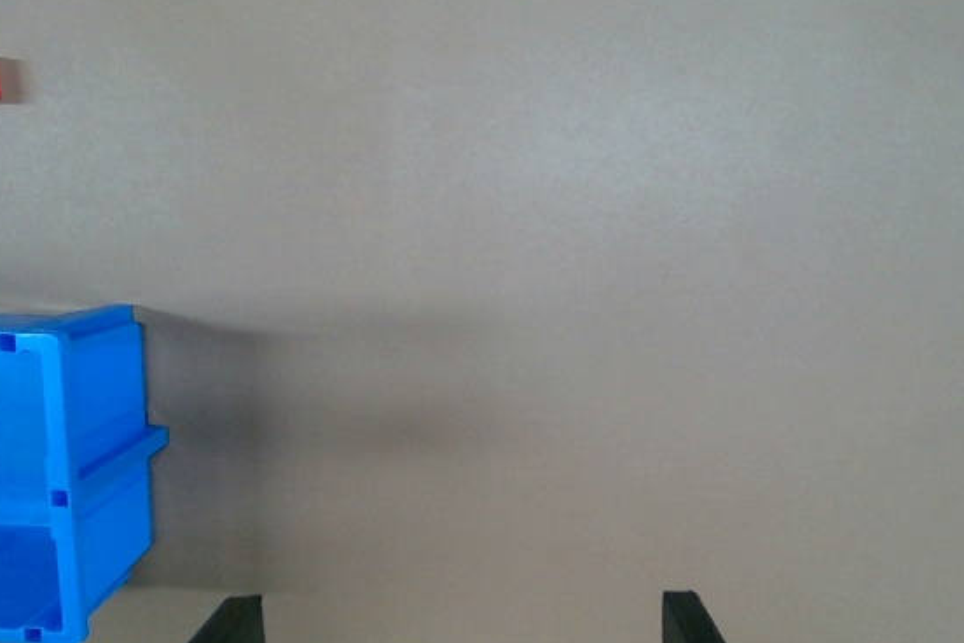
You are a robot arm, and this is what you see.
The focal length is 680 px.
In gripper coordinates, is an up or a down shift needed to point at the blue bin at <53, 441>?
down
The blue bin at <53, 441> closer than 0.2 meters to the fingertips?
no
